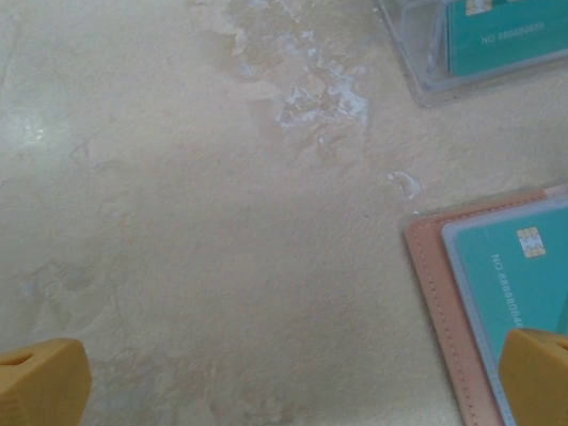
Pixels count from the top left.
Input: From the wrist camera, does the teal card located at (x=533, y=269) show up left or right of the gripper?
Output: Right.
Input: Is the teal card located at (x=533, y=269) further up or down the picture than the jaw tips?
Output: Up.
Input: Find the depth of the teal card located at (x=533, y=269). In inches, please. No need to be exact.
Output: 6 in.
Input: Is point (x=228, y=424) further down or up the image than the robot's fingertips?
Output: Down.
